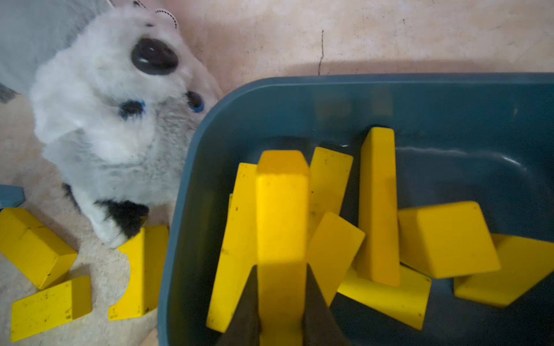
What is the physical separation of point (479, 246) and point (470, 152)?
0.090 meters

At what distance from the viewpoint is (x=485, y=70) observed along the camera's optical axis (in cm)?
16.4

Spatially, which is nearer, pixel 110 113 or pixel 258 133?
pixel 110 113

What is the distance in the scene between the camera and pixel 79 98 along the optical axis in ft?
0.336

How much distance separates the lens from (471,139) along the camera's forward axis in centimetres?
13.7

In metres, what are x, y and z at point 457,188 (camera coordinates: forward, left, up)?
(0.142, -0.131, -0.012)

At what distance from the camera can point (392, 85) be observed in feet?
0.347

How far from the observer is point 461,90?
0.103 meters

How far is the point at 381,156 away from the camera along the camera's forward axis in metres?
0.126

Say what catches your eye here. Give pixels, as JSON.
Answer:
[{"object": "yellow bar", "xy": [281, 225]}]

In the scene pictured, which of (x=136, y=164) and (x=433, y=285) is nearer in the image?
(x=136, y=164)

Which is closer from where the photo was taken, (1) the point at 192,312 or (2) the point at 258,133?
(1) the point at 192,312

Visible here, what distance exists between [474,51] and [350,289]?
8.48 inches

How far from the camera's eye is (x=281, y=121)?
0.146 metres

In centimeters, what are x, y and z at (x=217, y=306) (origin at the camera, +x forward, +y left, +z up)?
(10.9, 3.5, -7.1)

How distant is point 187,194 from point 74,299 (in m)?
0.159

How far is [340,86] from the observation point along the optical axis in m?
0.112

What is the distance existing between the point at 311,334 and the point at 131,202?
12.2 cm
